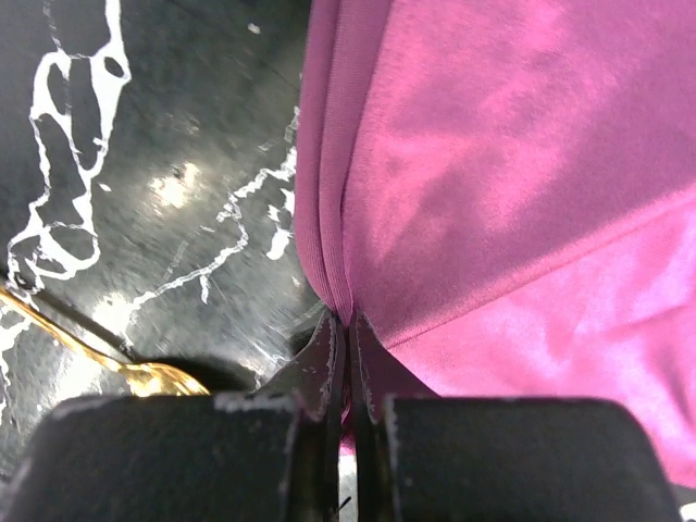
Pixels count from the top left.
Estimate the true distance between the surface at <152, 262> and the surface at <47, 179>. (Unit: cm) ~4.2 cm
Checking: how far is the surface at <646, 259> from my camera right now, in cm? ~13.9 cm
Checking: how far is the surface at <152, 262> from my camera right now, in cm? ~15.0 cm
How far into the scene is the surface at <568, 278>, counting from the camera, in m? ~0.143 m
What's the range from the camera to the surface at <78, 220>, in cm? ~14.5 cm
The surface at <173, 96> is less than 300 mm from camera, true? yes
